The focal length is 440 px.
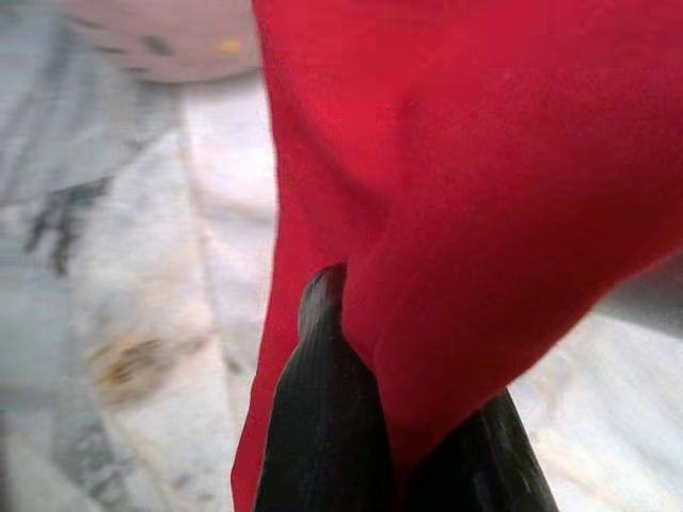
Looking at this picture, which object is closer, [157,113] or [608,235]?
[608,235]

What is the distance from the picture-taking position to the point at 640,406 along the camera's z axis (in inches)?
21.60

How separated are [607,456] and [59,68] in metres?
1.07

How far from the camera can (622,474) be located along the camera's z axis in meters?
0.55

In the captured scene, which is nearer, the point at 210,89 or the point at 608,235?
the point at 608,235

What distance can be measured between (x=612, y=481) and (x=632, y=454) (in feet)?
0.14

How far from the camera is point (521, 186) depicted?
76 millimetres

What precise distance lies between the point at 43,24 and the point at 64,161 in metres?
0.26

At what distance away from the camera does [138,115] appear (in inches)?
29.42

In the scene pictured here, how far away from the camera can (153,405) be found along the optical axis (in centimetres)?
71.7

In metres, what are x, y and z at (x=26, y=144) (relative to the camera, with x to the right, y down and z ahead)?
(-0.582, -0.198, 0.793)

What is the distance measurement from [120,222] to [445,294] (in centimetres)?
78.7

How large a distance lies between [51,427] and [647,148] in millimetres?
964

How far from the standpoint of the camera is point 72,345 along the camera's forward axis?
764 millimetres

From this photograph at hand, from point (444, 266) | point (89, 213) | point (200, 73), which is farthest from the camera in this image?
point (89, 213)

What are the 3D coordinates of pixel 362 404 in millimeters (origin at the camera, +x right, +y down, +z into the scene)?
(2, 20, 56)

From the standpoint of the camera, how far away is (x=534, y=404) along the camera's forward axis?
22.69 inches

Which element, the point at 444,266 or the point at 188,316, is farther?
the point at 188,316

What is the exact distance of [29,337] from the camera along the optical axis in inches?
30.91

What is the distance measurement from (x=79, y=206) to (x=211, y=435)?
0.46 metres

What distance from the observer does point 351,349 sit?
6.5 centimetres

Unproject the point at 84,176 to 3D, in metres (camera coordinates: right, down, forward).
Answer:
(-0.458, -0.135, 0.766)

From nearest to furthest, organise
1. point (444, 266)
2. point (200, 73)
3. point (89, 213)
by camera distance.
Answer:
point (444, 266)
point (200, 73)
point (89, 213)
